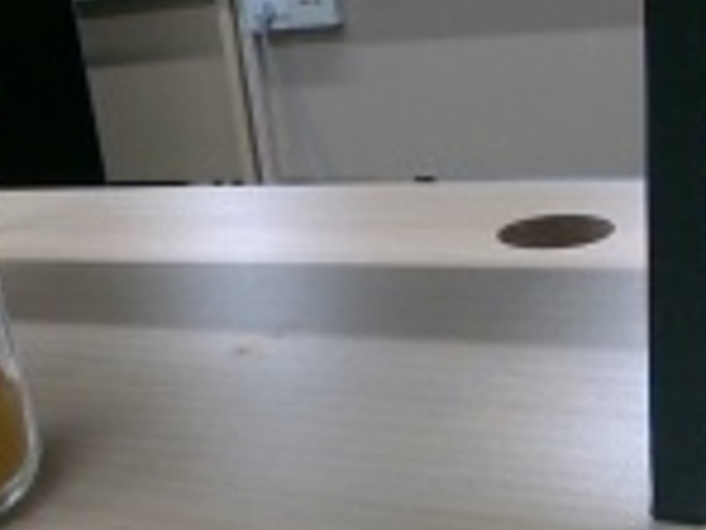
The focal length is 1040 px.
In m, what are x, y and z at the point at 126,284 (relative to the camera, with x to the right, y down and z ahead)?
(-0.111, 0.010, 0.506)

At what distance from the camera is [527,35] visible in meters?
1.443

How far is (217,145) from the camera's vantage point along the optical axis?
1.700 metres

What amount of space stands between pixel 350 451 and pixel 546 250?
0.677ft

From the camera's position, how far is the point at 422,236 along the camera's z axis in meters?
0.531

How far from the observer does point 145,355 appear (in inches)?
16.42

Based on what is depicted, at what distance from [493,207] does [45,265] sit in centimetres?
24.3

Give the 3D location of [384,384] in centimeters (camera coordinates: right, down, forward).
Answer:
(1.1, 4.3, 36.8)

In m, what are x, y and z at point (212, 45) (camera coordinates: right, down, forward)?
(-0.219, -0.339, 1.635)

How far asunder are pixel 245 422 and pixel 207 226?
26.0 centimetres

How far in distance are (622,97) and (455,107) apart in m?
0.237

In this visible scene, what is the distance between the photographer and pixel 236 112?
1660 mm

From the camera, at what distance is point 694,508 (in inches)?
10.33

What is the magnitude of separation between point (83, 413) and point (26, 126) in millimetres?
972

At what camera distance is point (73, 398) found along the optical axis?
38.2 centimetres

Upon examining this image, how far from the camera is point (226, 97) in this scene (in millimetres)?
1658

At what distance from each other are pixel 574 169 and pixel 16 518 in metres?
1.269

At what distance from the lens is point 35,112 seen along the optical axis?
1273 millimetres
